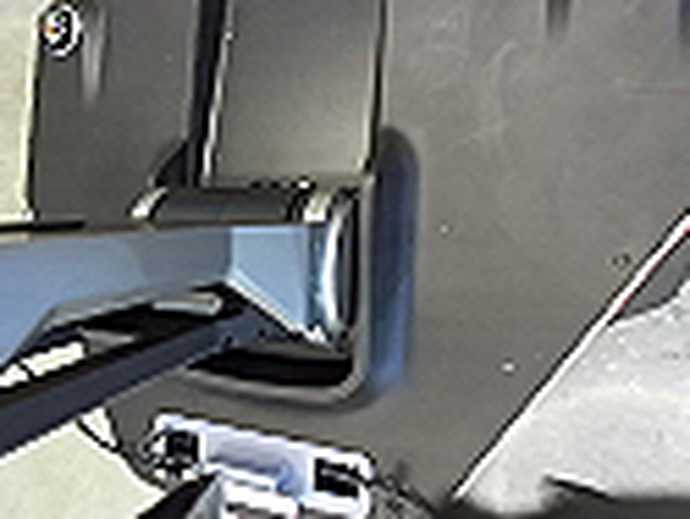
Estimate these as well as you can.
<question>The surface at <460, 461> vs the surface at <195, 378>: is the first one nearer the camera?</question>
<answer>Yep</answer>
<question>The surface at <85, 173> vs the surface at <632, 190>: is the first one nearer the camera?</question>
<answer>Nope</answer>
<question>Tell me if the surface at <565, 317> is nearer to the camera than 0.81 m.</question>
<answer>Yep</answer>
<question>depth of the surface at <543, 24>
(in meters) Reply in plain English.</question>
<answer>It's roughly 0.377 m from the lens.</answer>
<question>Depth to the surface at <604, 300>, please. (in meters) Reply in plain English.</question>
<answer>Around 0.353 m.</answer>
<question>How far do you reckon the surface at <565, 317> is from the surface at <543, 24>, in meters? Reply in plain English.</question>
<answer>Close to 0.215 m.</answer>
